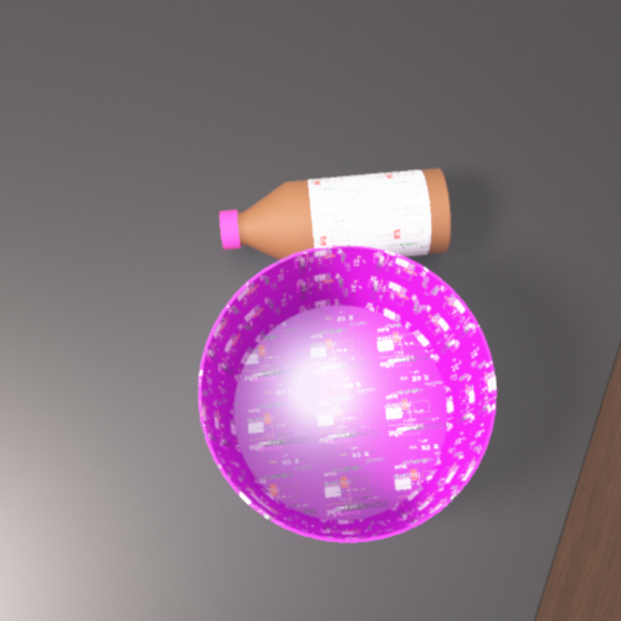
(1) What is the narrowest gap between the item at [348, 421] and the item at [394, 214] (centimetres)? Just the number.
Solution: 2
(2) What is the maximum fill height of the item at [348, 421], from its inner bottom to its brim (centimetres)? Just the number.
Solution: 12
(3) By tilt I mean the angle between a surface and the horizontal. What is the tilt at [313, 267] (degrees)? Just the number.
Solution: 88
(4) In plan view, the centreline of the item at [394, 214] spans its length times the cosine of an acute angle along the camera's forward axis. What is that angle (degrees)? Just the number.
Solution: 85
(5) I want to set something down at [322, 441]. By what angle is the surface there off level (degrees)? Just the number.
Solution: 0
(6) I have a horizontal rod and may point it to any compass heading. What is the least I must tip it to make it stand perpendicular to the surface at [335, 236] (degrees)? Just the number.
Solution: 49
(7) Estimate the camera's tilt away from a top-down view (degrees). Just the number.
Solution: 14
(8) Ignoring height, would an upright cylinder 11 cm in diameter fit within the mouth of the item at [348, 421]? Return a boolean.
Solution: True
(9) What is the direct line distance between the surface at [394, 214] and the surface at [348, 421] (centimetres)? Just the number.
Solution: 16
